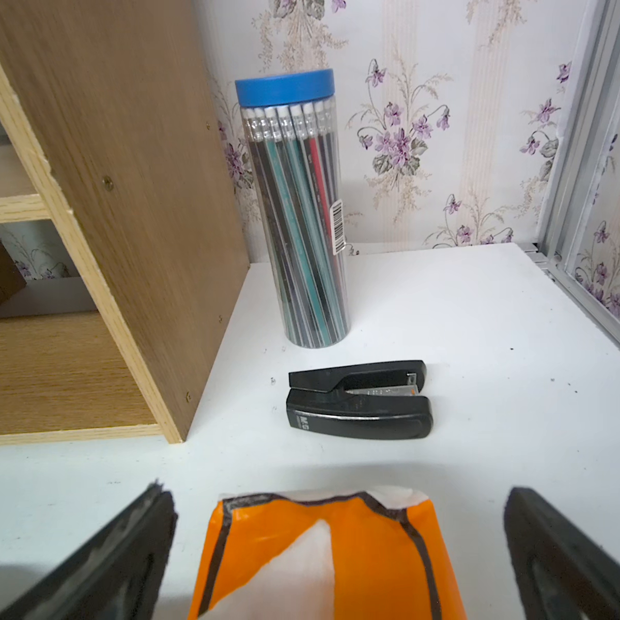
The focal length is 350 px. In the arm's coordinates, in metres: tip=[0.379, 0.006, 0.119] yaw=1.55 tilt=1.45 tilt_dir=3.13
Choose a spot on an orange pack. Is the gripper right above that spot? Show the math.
Orange pack: at (320, 556)
Where the gripper would land: (340, 573)
Offset right in the image ≈ -0.006 m
Offset up in the image ≈ 0.004 m
Image right, in the arm's axes = (cos(yaw), sin(yaw)) = (cos(1.55), sin(1.55)) = (0.021, 1.000)
Image up, in the arm's axes = (-sin(yaw), cos(yaw)) = (-1.000, 0.021)
Move = offset right · image right + offset up · image up = -0.006 · (0.021, 1.000) + 0.004 · (-1.000, 0.021) = (-0.004, -0.006) m
New position = tip + move = (0.379, 0.006) + (-0.004, -0.006) = (0.375, 0.000) m
Distance to move = √((-0.004)² + (-0.006)²) = 0.007 m
Lined up (within 0.02 m)? 0.007 < 0.02, so yes
